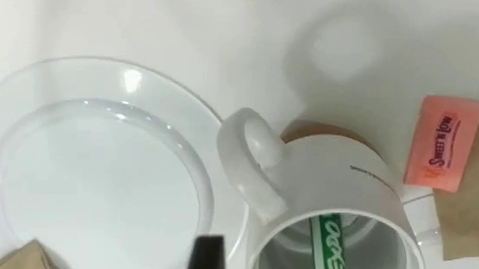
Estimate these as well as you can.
With fingers that open to 0.9 inches, is the pink packet seen at column 451, row 115 too wide for the gripper to close around it?
yes
Reply with right or left: which side of the mug seen at column 309, row 177 is the pink packet seen at column 451, row 115 on in the image?
right
Which way in the image, up or down, should the robot move the mug seen at column 309, row 177 to put it at the pink packet seen at column 451, row 115?
up
